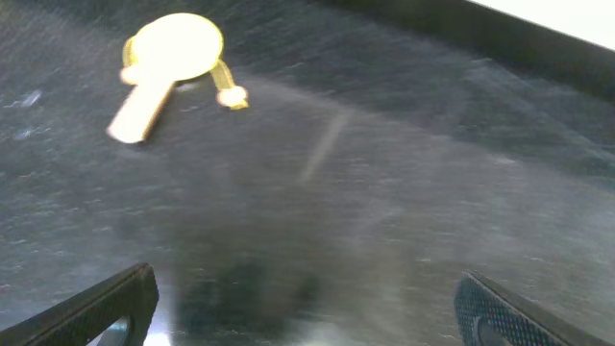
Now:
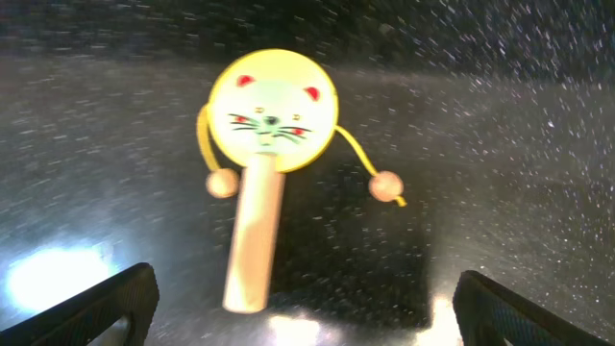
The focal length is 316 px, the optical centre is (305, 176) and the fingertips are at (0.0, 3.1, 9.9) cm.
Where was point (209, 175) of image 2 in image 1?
[122, 68]
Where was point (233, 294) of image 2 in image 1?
[118, 123]
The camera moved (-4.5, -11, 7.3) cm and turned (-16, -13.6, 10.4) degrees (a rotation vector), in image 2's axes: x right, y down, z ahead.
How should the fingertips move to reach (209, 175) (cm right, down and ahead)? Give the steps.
Match in image 1: (122, 68)
Lens distortion: small
Without the rotation = (122, 68) rotated by (16, 13.6, -10.4) degrees = (172, 7)
Parallax in y = 7 − 175 = -168 px
Pixels from centre = 7 − 176 = -169 px
Depth = (focal length × move down − pixels from centre × move ahead) ÷ parallax = (316 × (-11) − (-169) × 7.3) ÷ (-168) = (-3476 − (-1233.7)) ÷ (-168) = -2242.3 ÷ (-168) = 13.3 cm
Right of the camera = (x − centre x) × depth ÷ focal length = (209 − 305) × 13.3 ÷ 316 = -4.0 cm
Down from the camera = (y − centre y) × depth ÷ focal length = (175 − 176) × 13.3 ÷ 316 = 0.0 cm
Offset = (right, down, depth) − fingertips = (-4.0, 0.0, 13.3) − (0.0, 3.1, 9.9) = (-4.0, -3.1, 3.4) cm
Is that point where the fingertips would close? no
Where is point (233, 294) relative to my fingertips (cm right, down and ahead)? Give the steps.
Match in image 1: (118, 123)
Lens distortion: small
Without the rotation = (118, 123) rotated by (16, 13.6, -10.4) degrees = (185, 65)
Parallax in y = 65 − 294 = -229 px
Pixels from centre = 65 − 176 = -111 px
Depth = (focal length × move down − pixels from centre × move ahead) ÷ parallax = (316 × (-11) − (-111) × 7.3) ÷ (-229) = (-3476 − (-810.3)) ÷ (-229) = -2665.7 ÷ (-229) = 11.6 cm
Right of the camera = (x − centre x) × depth ÷ focal length = (233 − 305) × 11.6 ÷ 316 = -2.6 cm
Down from the camera = (y − centre y) × depth ÷ focal length = (294 − 176) × 11.6 ÷ 316 = 4.3 cm
Offset = (right, down, depth) − fingertips = (-2.6, 4.3, 11.6) − (0.0, 3.1, 9.9) = (-2.6, 1.2, 1.7) cm
Is that point where the fingertips would close? no
